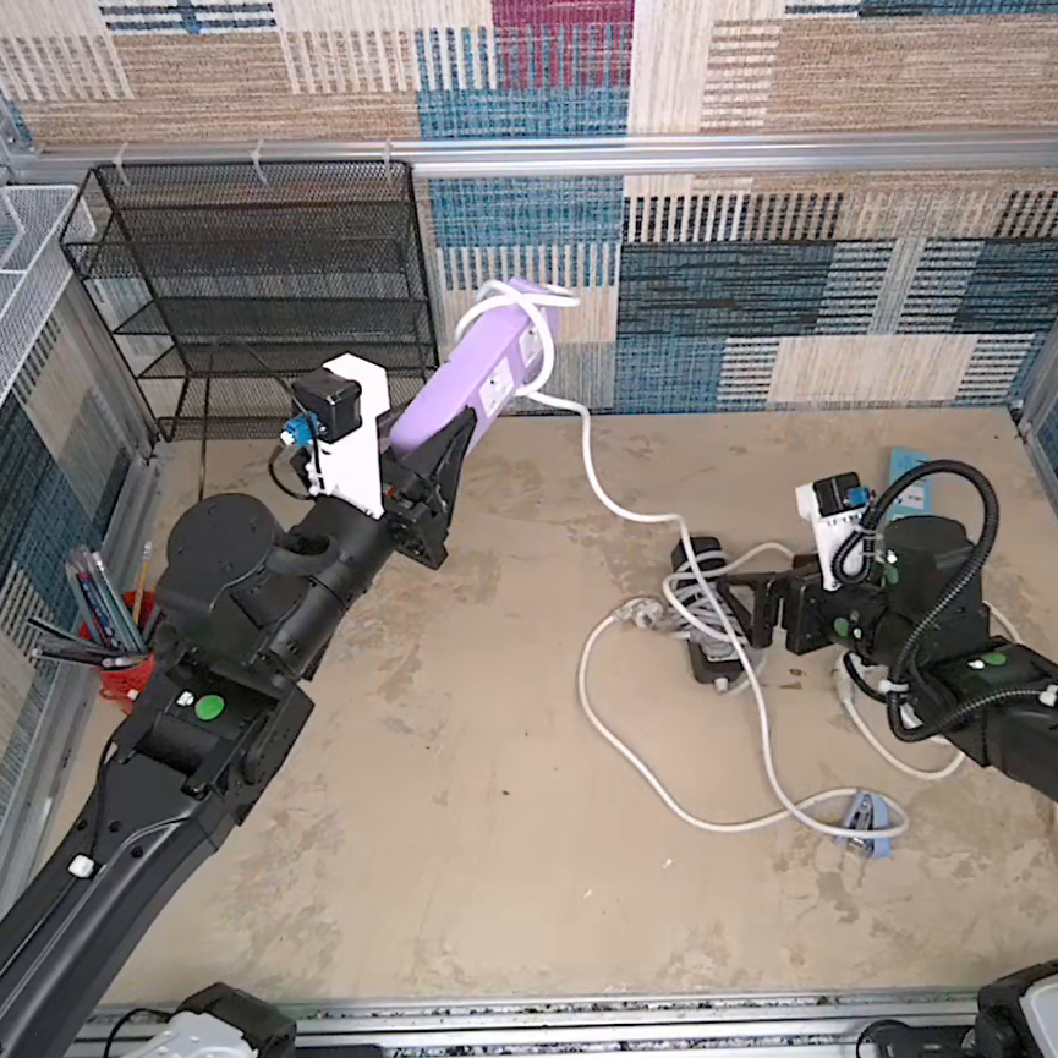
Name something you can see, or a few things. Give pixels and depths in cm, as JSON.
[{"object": "blue binder clip", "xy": [866, 822], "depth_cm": 87.0}, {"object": "pens in red cup", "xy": [110, 621], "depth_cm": 91.4}, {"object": "black wire shelf rack", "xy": [203, 270], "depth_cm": 108.4}]
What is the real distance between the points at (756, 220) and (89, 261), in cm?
70.9
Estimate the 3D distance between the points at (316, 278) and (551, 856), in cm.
70.1
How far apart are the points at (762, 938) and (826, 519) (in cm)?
38.3
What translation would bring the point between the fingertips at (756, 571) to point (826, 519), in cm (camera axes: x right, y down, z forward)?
3.6, -5.0, -9.8
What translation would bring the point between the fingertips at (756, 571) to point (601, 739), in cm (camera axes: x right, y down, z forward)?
-14.2, 17.2, 6.5
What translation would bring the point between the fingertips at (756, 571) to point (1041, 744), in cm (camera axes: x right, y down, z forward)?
11.2, 8.8, -29.2
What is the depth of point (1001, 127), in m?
0.959
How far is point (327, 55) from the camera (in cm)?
88.6
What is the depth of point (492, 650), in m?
1.023
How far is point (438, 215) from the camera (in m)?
1.040
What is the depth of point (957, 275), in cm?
111.4
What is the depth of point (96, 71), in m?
0.893
